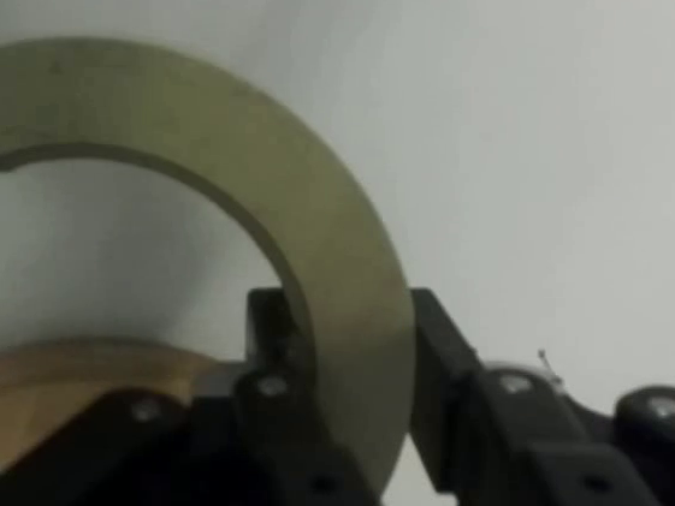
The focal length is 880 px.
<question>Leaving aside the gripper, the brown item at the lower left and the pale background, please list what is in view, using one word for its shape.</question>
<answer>Ring</answer>
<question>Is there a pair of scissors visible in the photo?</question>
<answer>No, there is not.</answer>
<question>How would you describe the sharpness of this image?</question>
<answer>Soft and somewhat blurry</answer>
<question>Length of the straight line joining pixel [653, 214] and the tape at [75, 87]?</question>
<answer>From pixel [653, 214] to the tape at [75, 87] it is 0.167 m.</answer>
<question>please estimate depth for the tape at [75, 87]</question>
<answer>The tape at [75, 87] is at a depth of 0.129 m.</answer>
